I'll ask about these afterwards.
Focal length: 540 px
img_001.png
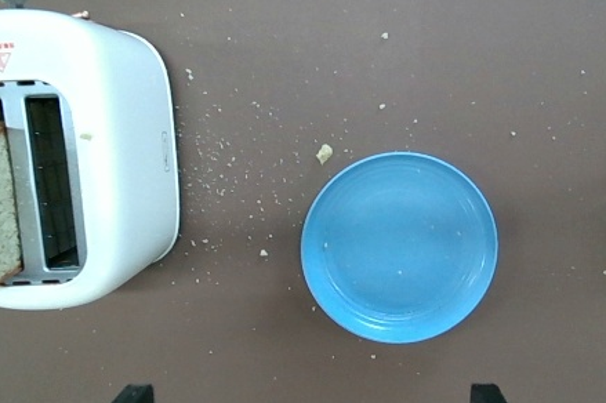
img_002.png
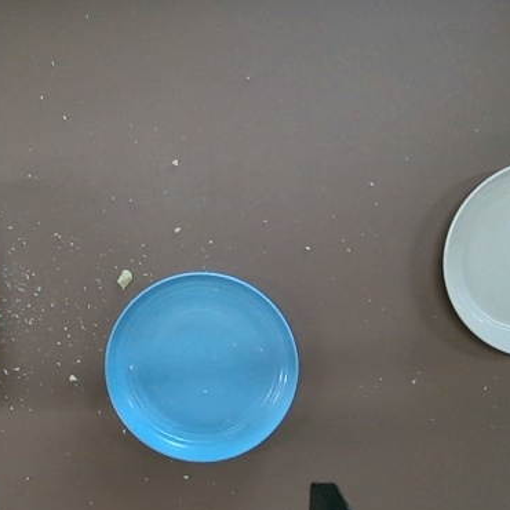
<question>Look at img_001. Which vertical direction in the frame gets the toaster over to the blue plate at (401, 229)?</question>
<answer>Down.</answer>
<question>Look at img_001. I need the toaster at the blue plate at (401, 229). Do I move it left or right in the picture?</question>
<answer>Right.</answer>
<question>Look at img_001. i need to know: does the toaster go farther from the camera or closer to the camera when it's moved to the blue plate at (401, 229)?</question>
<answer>Farther.</answer>
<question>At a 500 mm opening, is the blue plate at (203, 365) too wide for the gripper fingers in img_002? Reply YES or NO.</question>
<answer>NO.</answer>
